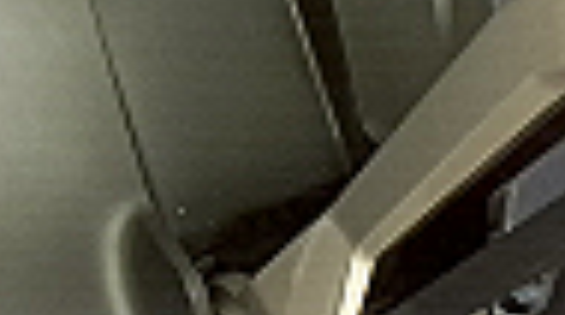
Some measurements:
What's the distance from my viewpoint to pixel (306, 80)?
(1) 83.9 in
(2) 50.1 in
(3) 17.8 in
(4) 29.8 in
3
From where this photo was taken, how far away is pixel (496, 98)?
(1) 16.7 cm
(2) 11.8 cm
1
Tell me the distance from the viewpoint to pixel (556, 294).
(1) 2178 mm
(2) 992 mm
2
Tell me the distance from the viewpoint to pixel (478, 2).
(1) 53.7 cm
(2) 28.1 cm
1
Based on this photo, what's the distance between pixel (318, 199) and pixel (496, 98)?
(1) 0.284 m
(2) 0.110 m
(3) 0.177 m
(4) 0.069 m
1
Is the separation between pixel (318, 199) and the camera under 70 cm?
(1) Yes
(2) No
1
